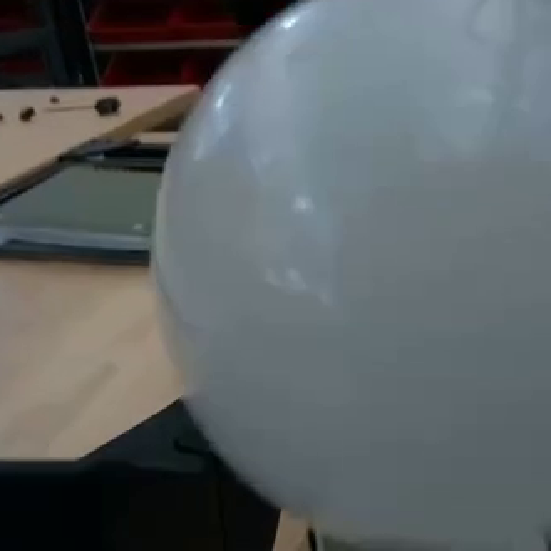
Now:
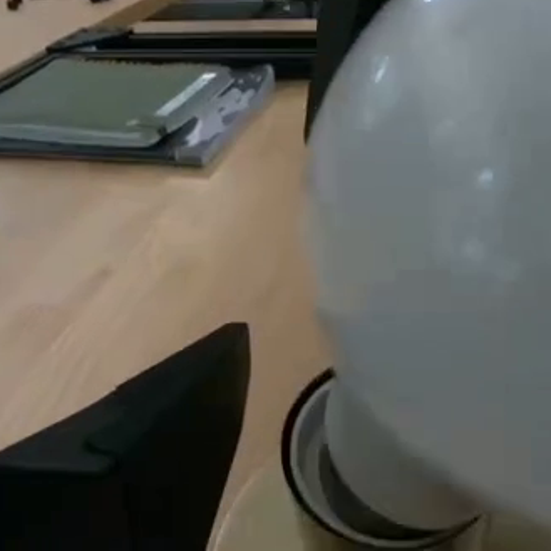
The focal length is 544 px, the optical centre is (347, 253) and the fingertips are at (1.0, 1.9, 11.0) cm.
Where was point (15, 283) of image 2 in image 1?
[20, 381]
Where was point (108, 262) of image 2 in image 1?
[110, 359]
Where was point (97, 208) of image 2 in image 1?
[99, 308]
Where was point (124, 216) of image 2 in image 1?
[124, 315]
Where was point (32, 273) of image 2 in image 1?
[37, 371]
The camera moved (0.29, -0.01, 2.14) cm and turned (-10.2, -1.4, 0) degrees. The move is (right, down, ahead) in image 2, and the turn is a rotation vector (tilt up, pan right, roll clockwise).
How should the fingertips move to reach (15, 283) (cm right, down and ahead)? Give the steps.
In image 1: (20, 381)
Lens distortion: small
Without the rotation = (20, 381) rotated by (10.2, 1.4, 0) degrees = (46, 281)
Shift in x = 46 - 15 = 31 px
Pixels from centre = 46 - 347 = -301 px
Depth = (focal length * move right - pixels from centre * move ahead) / shift = (544 * 0.29 - (-301) * 2.14) / 31 = (157.76 - (-644.14)) / 31 = 801.9 / 31 = 25.9 cm
Right of the camera = (x - centre x) * depth / focal length = (15 - 347) * 25.9 / 544 = -15.8 cm
Down from the camera = (y - centre y) * depth / focal length = (283 - 253) * 25.9 / 544 = 1.4 cm
From the fingertips = (right, down, depth) - fingertips = (-15.8, 1.4, 25.9) - (1.0, 1.9, 11.0) = (-16.8, -0.5, 14.9) cm
Between the fingers? no
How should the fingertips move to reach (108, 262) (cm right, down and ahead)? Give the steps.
In image 1: (110, 359)
Lens distortion: small
Without the rotation = (110, 359) rotated by (10.2, 1.4, 0) degrees = (130, 260)
Shift in x = 130 - 108 = 22 px
Pixels from centre = 130 - 347 = -217 px
Depth = (focal length * move right - pixels from centre * move ahead) / shift = (544 * 0.29 - (-217) * 2.14) / 22 = (157.76 - (-464.38)) / 22 = 622.14 / 22 = 28.3 cm
Right of the camera = (x - centre x) * depth / focal length = (108 - 347) * 28.3 / 544 = -12.4 cm
Down from the camera = (y - centre y) * depth / focal length = (262 - 253) * 28.3 / 544 = 0.5 cm
From the fingertips = (right, down, depth) - fingertips = (-12.4, 0.5, 28.3) - (1.0, 1.9, 11.0) = (-13.4, -1.4, 17.3) cm
Between the fingers? no
